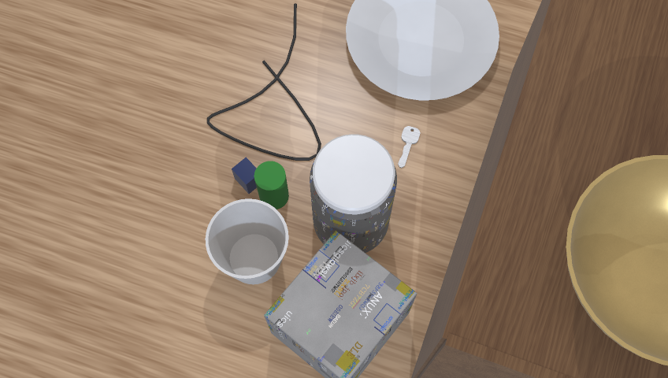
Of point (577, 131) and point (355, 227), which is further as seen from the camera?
point (355, 227)

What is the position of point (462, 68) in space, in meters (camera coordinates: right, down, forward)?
(0.153, -0.144, 0.963)

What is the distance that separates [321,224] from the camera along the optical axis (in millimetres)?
833

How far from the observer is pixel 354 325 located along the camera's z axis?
0.77 meters

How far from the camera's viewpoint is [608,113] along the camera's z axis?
0.64 meters

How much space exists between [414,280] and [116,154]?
37.2cm

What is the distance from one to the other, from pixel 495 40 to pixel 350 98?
7.31 inches

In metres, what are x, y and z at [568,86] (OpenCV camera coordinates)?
(0.189, -0.083, 0.652)

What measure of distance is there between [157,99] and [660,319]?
0.62 meters

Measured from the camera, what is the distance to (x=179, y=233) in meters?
0.90

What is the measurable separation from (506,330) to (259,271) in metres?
0.36

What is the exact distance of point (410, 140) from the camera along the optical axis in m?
0.94

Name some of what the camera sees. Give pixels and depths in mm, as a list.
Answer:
- box (339, 309): 773 mm
- plate (422, 45): 980 mm

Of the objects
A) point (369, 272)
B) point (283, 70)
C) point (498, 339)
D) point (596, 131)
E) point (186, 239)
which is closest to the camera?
point (498, 339)

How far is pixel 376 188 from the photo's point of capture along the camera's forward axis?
0.76 metres

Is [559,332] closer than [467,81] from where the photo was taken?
Yes

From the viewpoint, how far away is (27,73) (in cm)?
97.3

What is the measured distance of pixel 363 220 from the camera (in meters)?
0.77
